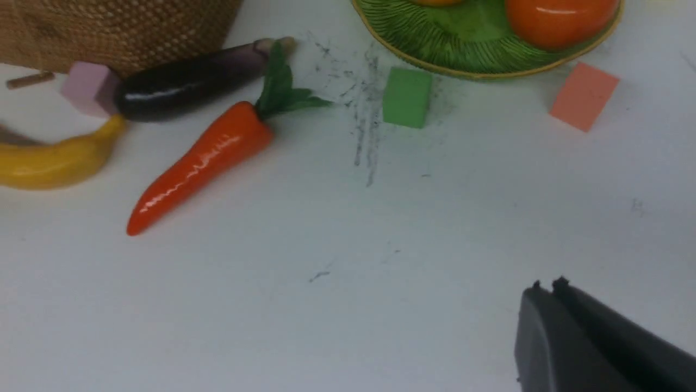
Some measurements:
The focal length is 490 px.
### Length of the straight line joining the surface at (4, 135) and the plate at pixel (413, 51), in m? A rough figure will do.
~0.39m

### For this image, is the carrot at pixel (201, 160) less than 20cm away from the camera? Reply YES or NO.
NO

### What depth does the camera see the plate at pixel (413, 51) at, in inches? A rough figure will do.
~18in

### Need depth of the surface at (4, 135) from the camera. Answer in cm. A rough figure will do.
~46cm

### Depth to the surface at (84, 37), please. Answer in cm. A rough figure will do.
~42cm

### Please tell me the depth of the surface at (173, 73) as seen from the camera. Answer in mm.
~424mm

